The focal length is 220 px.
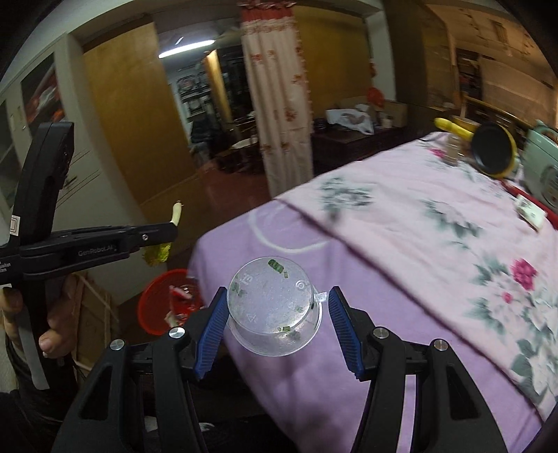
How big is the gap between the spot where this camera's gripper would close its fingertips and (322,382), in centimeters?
9.8

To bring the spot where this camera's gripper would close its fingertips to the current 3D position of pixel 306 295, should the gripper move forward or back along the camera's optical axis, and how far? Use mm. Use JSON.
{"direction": "back", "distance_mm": 27}

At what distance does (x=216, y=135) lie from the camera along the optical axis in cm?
341.0

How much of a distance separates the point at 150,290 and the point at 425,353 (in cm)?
64.5

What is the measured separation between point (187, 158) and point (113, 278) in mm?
989

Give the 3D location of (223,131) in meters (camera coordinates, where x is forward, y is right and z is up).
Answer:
(3.320, -0.994, 1.845)

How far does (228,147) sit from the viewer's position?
3272 millimetres

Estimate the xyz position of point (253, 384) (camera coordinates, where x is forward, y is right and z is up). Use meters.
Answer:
(0.167, -0.025, -0.138)

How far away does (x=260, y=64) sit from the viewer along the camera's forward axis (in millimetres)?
1239

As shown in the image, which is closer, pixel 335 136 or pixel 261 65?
pixel 261 65

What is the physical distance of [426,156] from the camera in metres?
0.43

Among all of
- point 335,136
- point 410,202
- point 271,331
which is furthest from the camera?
point 335,136

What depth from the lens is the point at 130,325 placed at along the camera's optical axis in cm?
102.0

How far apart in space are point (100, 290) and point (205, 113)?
12.276ft

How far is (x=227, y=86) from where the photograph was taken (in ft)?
9.82

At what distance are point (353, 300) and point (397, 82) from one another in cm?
258.3

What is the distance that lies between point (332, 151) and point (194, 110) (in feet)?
13.69

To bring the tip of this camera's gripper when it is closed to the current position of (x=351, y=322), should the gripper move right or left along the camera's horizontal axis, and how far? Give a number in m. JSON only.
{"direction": "right", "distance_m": 0.029}

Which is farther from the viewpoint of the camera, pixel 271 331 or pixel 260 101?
pixel 260 101

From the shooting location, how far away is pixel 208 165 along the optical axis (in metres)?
3.50

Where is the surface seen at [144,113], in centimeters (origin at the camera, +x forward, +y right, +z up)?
(103.9, -89.8, 82.3)

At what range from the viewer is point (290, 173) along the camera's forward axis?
6.403 ft

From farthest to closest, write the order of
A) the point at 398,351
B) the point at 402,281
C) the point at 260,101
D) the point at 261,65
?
1. the point at 260,101
2. the point at 261,65
3. the point at 402,281
4. the point at 398,351

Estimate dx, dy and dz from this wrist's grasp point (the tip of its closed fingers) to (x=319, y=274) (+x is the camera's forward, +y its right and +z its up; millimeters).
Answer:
(116, 45, -6)

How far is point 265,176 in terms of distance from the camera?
2.69m

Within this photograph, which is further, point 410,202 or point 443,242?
point 410,202

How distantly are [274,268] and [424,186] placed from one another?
1.198ft
